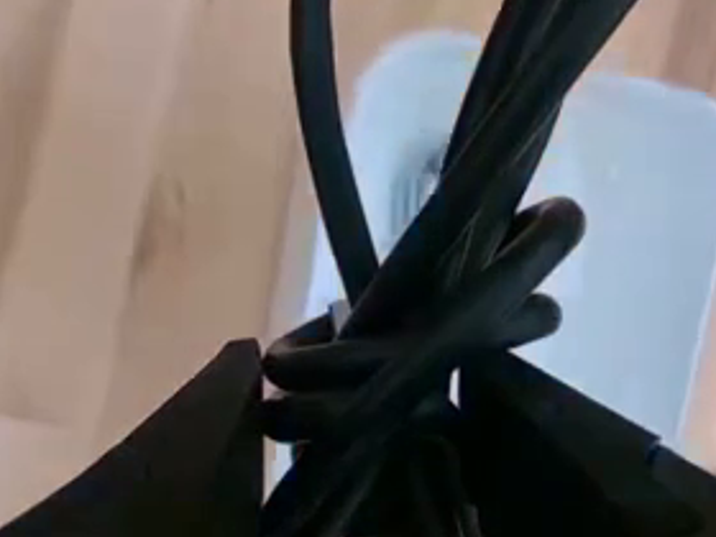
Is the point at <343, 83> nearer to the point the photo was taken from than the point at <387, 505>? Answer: no
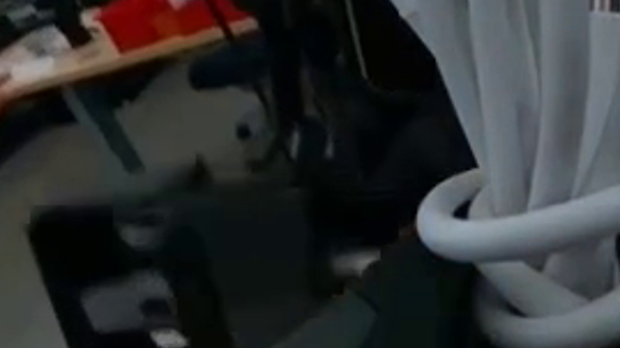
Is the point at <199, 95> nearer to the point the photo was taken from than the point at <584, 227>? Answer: no
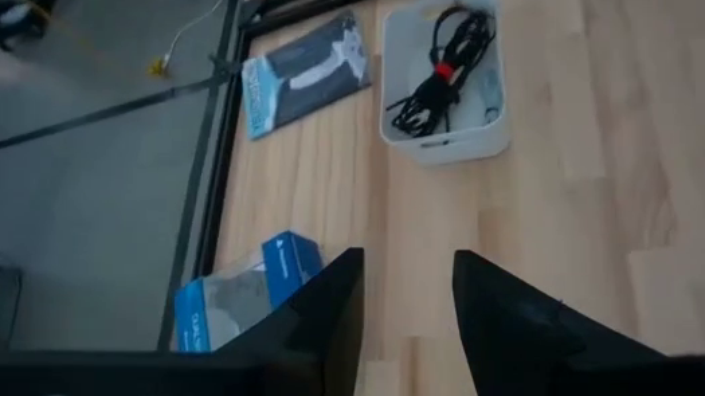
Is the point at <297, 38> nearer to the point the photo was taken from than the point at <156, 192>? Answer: yes
